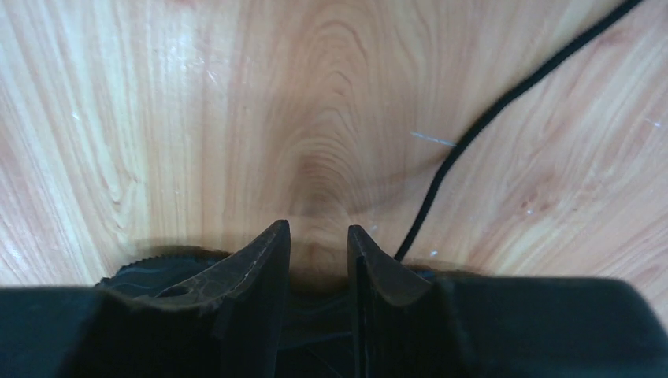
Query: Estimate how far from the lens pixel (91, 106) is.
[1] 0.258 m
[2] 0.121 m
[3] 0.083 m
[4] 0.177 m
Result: [2] 0.121 m
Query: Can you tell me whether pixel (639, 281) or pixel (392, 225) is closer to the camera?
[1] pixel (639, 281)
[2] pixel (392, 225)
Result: [2] pixel (392, 225)
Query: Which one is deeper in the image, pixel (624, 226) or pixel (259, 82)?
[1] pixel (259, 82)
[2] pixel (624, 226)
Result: [2] pixel (624, 226)
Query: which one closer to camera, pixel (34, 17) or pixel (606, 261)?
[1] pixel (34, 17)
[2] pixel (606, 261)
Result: [1] pixel (34, 17)
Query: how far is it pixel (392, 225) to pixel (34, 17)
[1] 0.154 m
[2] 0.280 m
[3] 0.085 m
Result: [1] 0.154 m
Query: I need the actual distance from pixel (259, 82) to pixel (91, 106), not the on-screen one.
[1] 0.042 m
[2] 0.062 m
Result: [2] 0.062 m
